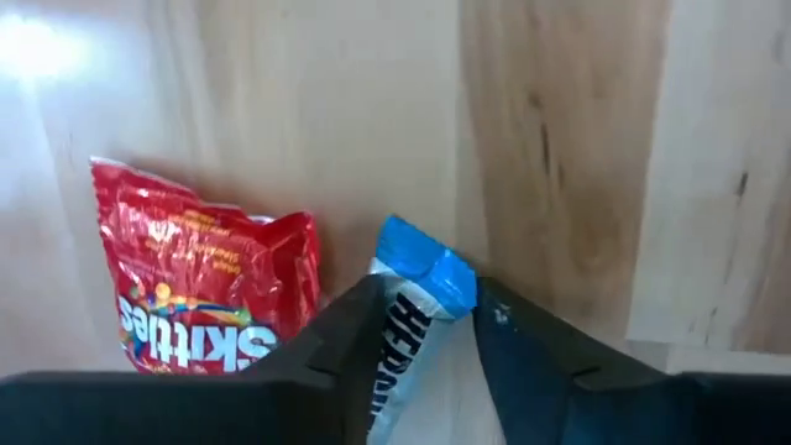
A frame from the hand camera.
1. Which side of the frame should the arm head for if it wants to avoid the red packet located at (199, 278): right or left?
right
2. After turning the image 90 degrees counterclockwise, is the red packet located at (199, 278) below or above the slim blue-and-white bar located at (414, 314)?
below
